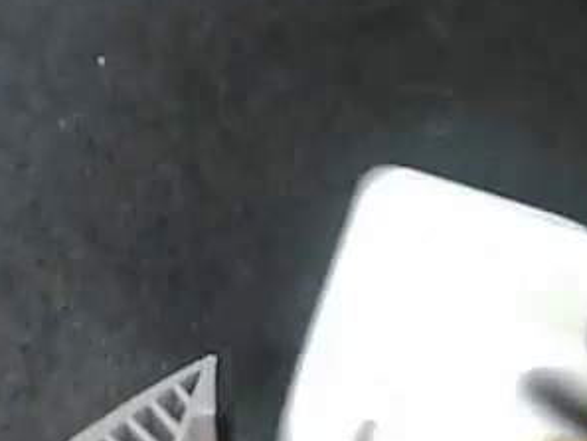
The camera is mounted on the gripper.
what is distance between pixel [465, 404] and the white plug seen at [453, 317]
Tell me briefly.
Estimated: 1.1 cm.
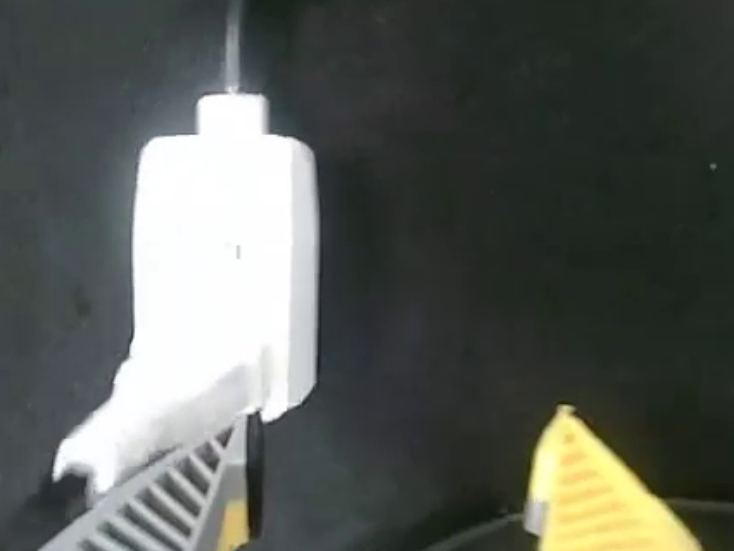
what is distance between the white socket seen at [230, 277] and pixel [158, 479]
Tell me briefly.
Estimated: 4.2 cm.
